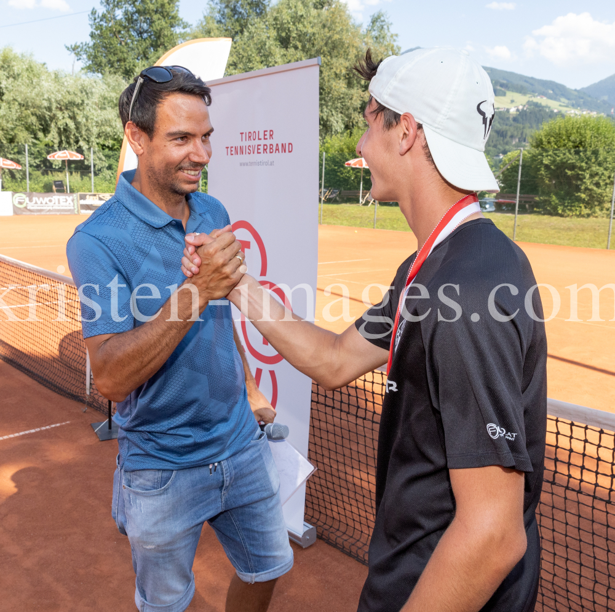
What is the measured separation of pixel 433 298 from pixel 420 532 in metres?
0.60

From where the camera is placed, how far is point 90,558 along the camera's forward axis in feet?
12.4

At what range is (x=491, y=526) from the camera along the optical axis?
3.84 feet

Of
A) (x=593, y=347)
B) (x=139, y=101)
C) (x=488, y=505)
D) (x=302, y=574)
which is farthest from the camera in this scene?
(x=593, y=347)

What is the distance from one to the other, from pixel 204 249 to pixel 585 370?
266 inches

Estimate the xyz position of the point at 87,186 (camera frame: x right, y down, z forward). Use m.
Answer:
(-12.34, -6.73, 32.22)

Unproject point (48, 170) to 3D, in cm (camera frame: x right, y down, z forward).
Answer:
(-1412, -740, 3128)

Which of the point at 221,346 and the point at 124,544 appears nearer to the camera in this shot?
the point at 221,346

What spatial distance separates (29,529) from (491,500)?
3.88 metres

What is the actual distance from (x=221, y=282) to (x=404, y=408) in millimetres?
985

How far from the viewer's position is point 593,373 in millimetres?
7340

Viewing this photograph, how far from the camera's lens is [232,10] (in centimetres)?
4950

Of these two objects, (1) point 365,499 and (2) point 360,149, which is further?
(1) point 365,499

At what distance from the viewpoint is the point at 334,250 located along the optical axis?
65.0 ft

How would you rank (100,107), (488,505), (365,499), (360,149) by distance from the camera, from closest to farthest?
(488,505) → (360,149) → (365,499) → (100,107)

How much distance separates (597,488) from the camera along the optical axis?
4.50 m

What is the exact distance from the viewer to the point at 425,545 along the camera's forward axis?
1431 mm

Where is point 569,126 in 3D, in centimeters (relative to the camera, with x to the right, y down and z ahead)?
(1299, -892, 2852)

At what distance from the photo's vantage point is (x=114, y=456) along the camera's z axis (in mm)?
5156

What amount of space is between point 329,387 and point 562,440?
4009 mm

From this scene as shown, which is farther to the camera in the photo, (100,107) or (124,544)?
(100,107)

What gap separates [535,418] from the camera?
142 centimetres

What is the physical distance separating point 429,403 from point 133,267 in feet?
4.47
